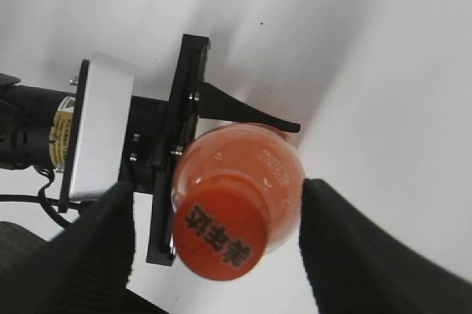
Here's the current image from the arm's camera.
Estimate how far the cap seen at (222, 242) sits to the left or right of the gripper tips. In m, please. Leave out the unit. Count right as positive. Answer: +0.001
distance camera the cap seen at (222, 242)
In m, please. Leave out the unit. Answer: 0.113
